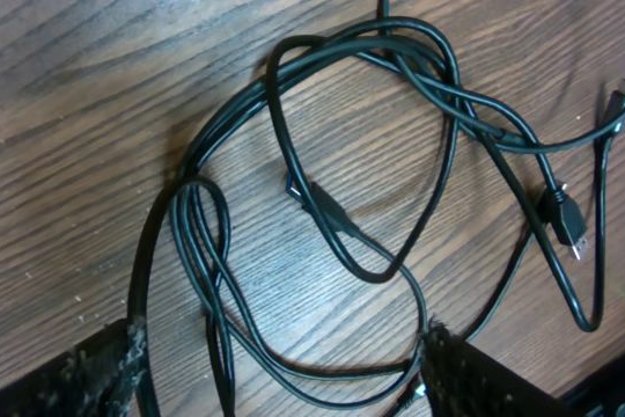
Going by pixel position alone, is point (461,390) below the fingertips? yes
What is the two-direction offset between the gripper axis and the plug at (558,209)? right: 6.2 in, down: 0.9 in
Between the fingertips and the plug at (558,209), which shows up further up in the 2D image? the plug at (558,209)
